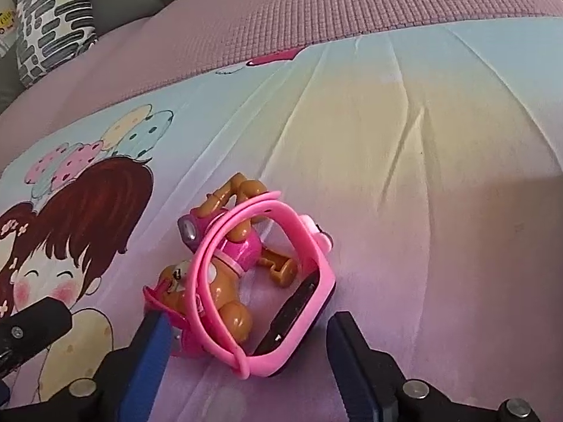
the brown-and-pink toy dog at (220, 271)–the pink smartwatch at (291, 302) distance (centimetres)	2.8
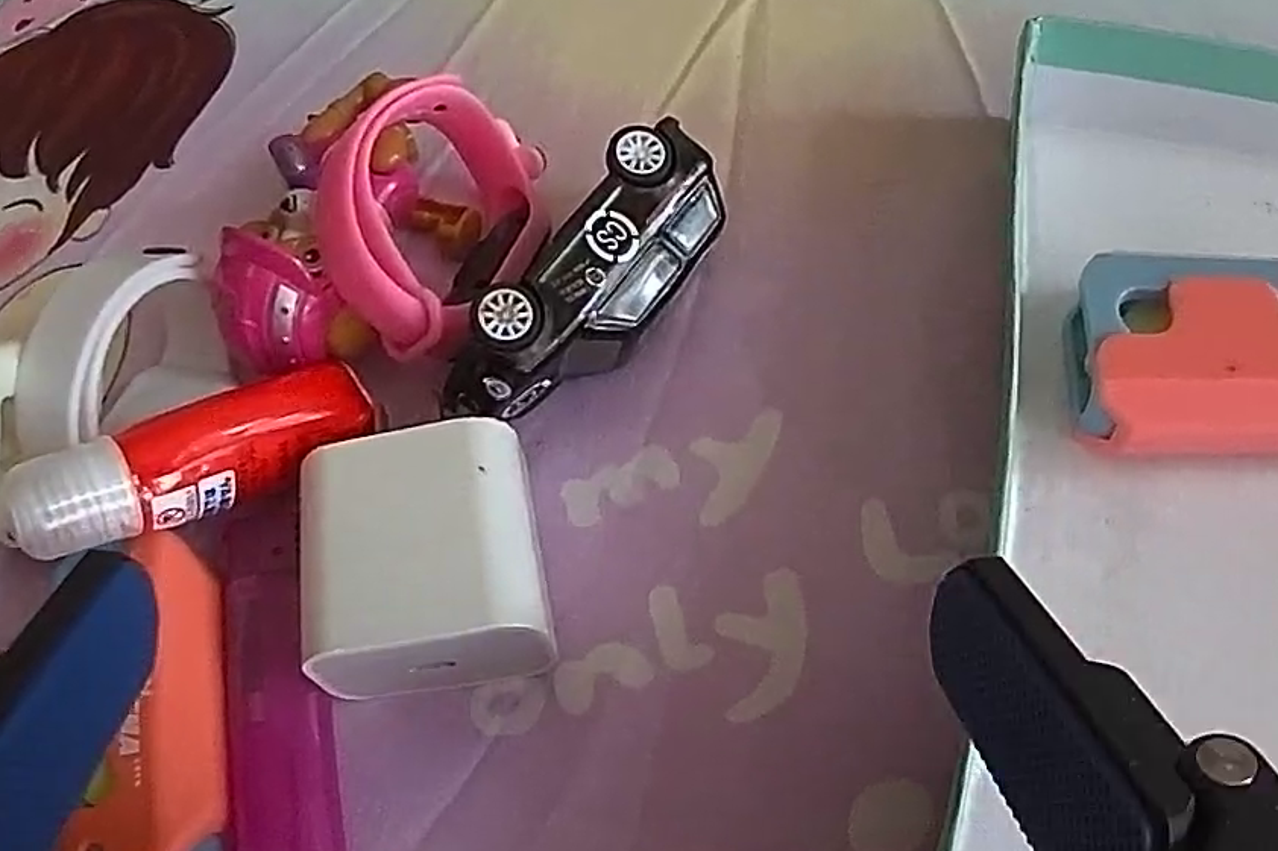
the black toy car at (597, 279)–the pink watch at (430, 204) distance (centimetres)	6.3
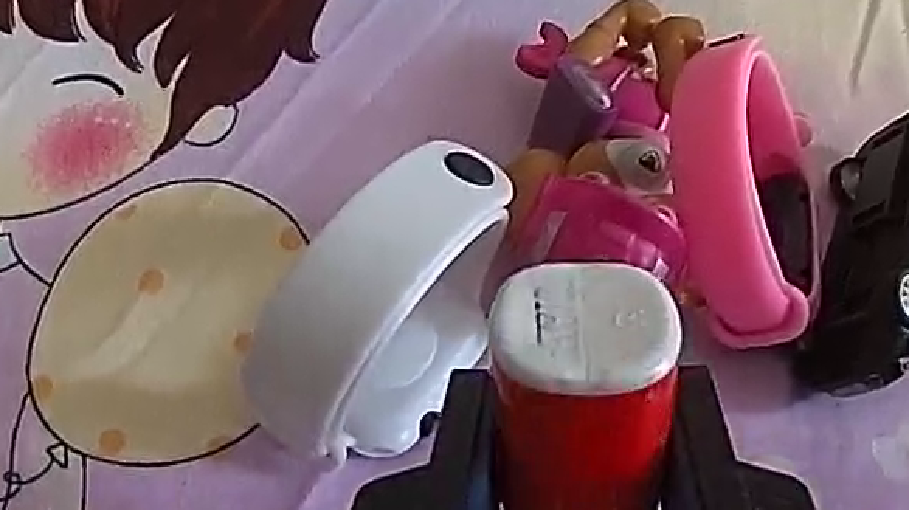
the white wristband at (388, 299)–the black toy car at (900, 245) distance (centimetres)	10.4
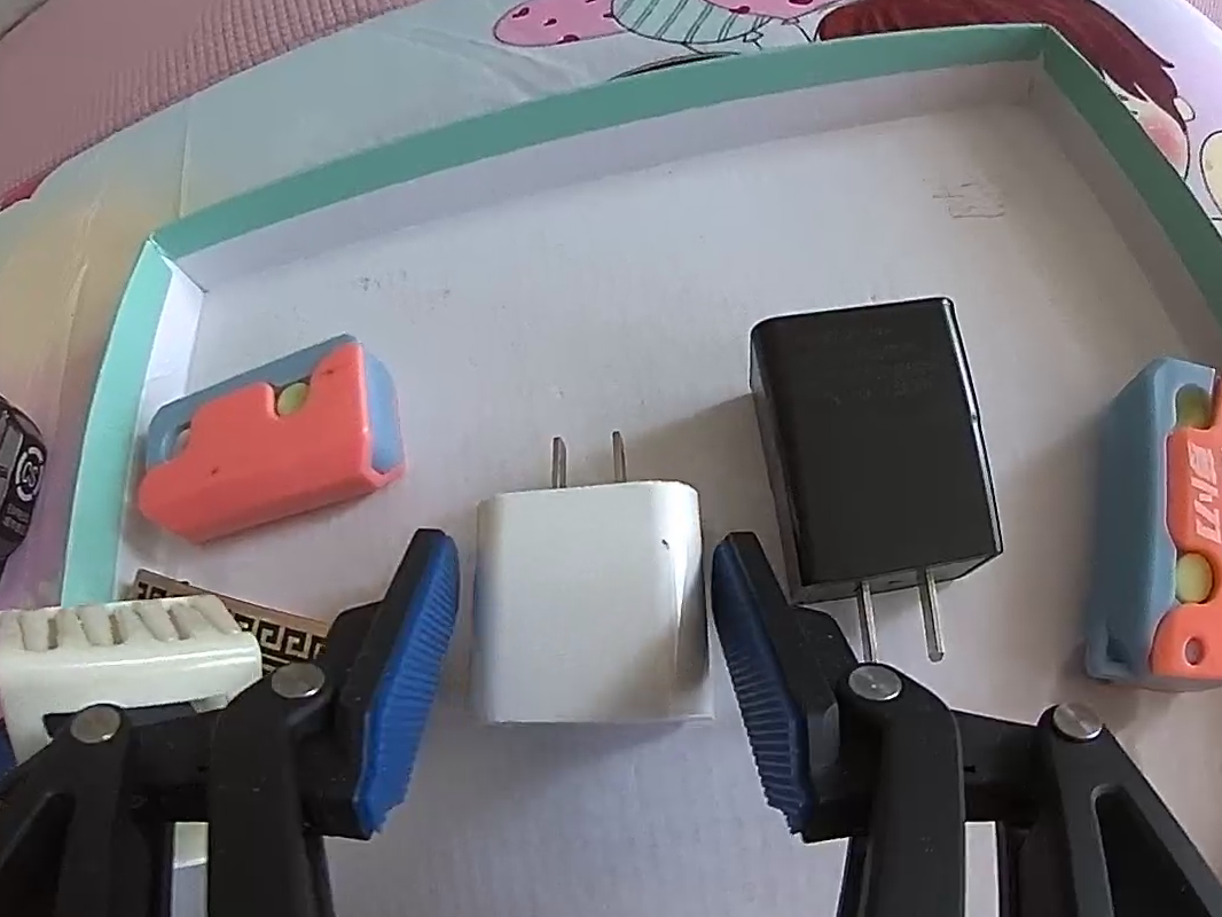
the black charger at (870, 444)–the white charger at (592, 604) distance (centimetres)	5.5
